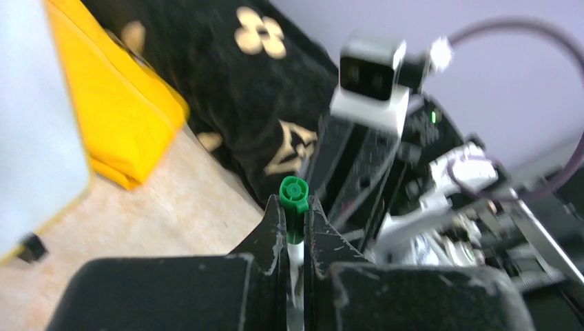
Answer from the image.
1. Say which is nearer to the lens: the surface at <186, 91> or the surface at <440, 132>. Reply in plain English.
It looks like the surface at <440, 132> is nearer.
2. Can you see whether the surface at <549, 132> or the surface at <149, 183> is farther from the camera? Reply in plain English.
That's the surface at <549, 132>.
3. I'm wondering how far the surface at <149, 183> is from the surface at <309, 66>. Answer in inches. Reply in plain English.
Roughly 15.1 inches.
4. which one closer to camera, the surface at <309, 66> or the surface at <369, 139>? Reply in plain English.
The closer one is the surface at <369, 139>.
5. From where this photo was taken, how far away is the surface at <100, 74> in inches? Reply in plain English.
That's 17.9 inches.
